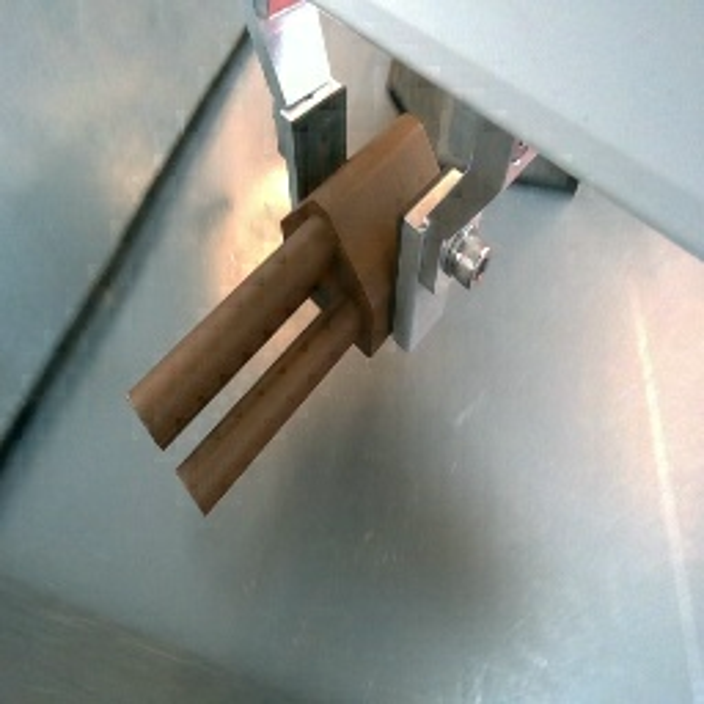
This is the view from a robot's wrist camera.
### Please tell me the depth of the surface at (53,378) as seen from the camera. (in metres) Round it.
~0.19 m

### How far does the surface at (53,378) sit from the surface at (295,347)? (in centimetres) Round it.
~13 cm

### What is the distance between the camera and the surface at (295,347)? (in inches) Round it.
~5 in

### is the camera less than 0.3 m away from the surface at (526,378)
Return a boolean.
true

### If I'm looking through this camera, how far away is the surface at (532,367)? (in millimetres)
~184 mm

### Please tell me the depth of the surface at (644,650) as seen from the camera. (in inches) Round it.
~5 in

